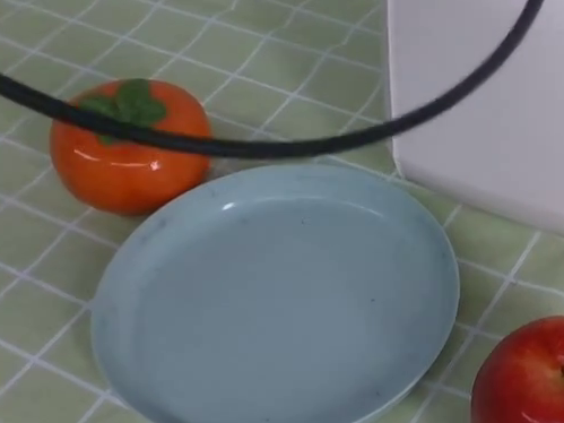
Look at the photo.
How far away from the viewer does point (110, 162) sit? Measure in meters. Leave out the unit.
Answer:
0.573
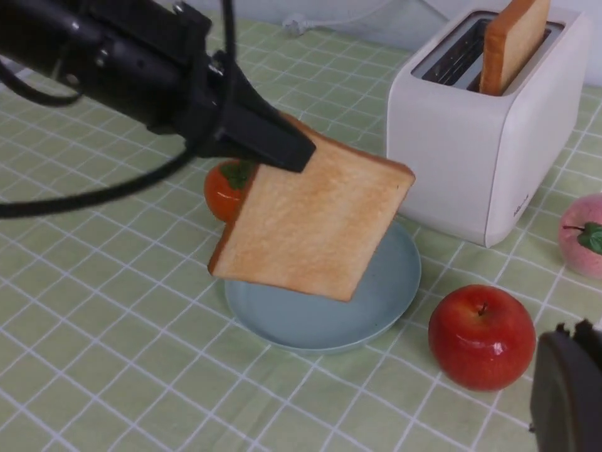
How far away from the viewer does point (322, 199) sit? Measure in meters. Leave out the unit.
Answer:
0.368
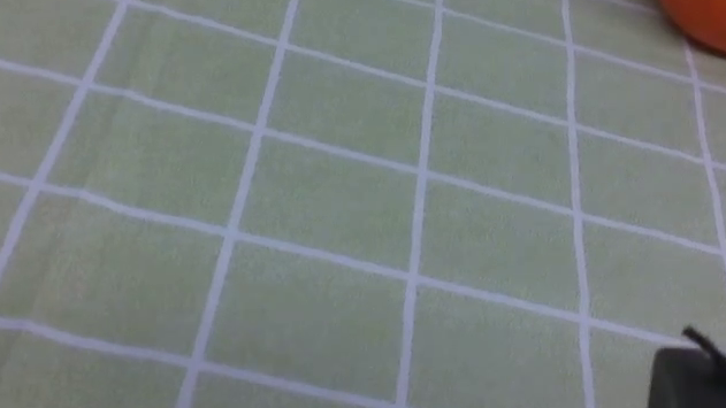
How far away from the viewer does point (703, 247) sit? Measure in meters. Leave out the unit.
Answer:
0.298
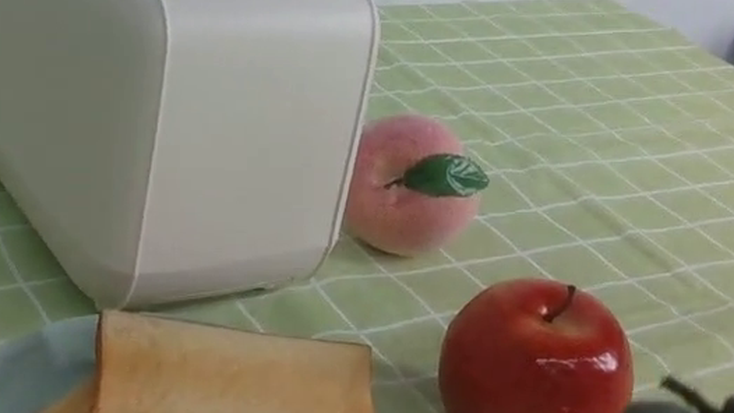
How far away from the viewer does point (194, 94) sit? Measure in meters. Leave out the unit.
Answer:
0.506
